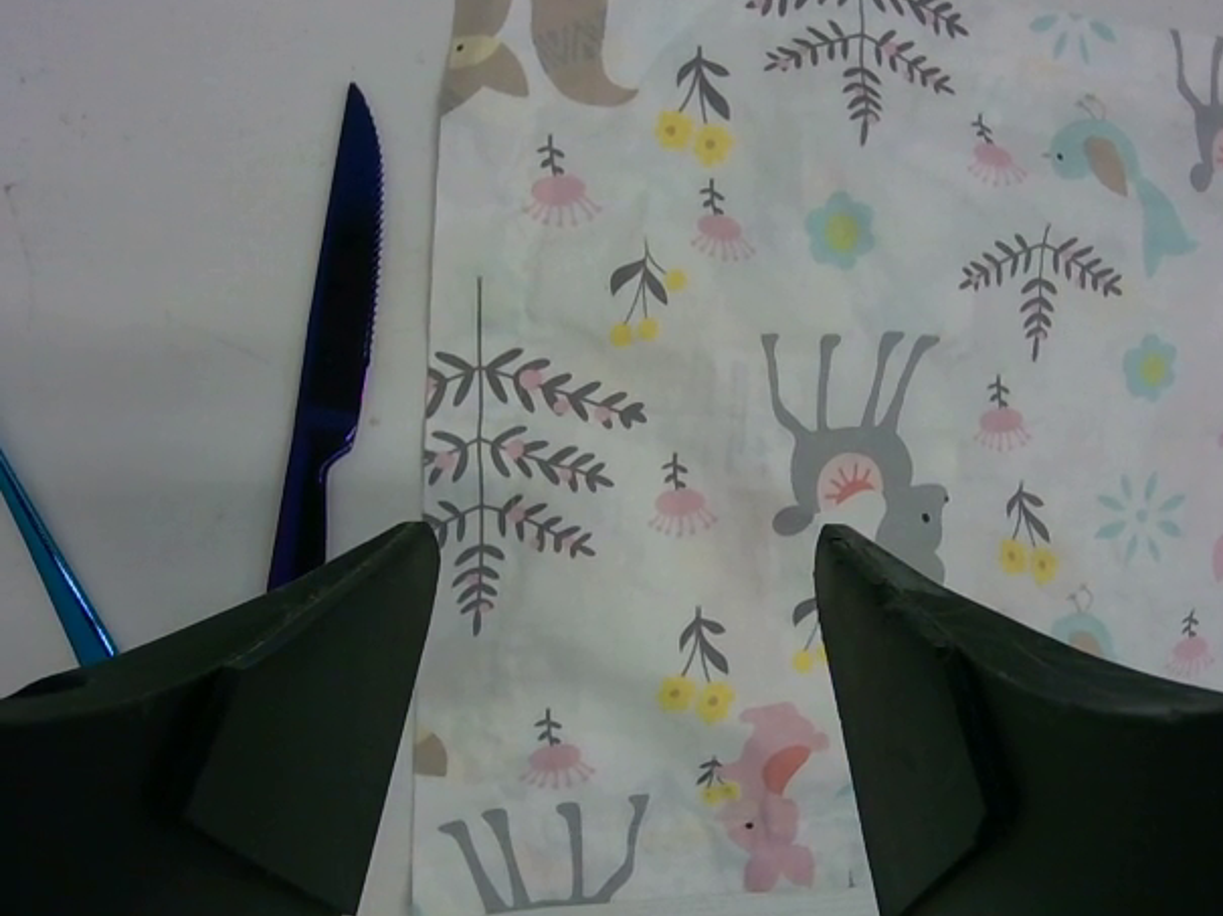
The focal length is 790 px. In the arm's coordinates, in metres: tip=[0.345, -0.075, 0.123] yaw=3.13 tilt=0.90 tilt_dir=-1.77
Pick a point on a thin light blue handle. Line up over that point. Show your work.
Thin light blue handle: at (39, 544)
Going straight down, the gripper lands at: (556, 500)
Error right in the picture: about -0.157 m
Error up in the picture: about -0.011 m
Picture right, in the arm's axes = (cos(yaw), sin(yaw)) = (cos(3.13), sin(3.13)) = (-1.000, 0.012)
Picture up, in the arm's axes = (-sin(yaw), cos(yaw)) = (-0.012, -1.000)
Move = error right * picture right + error up * picture up = -0.157 * (-1.000, 0.012) + (-0.011) * (-0.012, -1.000) = (0.157, 0.009) m
Target = tip + move = (0.345, -0.075) + (0.157, 0.009) = (0.502, -0.066) m
Distance to move = sqrt(0.157^2 + 0.009^2) = 0.157 m
Lined up before the move (within 0.02 m)? 0.157 >= 0.02, so no
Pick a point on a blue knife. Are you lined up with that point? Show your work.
Blue knife: at (334, 352)
Going straight down, the gripper lands at: (556, 500)
Error right in the picture: about -0.071 m
Error up in the picture: about 0.048 m
Picture right, in the arm's axes = (cos(yaw), sin(yaw)) = (cos(3.13), sin(3.13)) = (-1.000, 0.012)
Picture up, in the arm's axes = (-sin(yaw), cos(yaw)) = (-0.012, -1.000)
Move = error right * picture right + error up * picture up = -0.071 * (-1.000, 0.012) + 0.048 * (-0.012, -1.000) = (0.070, -0.049) m
Target = tip + move = (0.345, -0.075) + (0.070, -0.049) = (0.415, -0.124) m
Distance to move = sqrt(0.070^2 + (-0.049)^2) = 0.085 m
Lined up (within 0.02 m)? 0.085 >= 0.02, so no
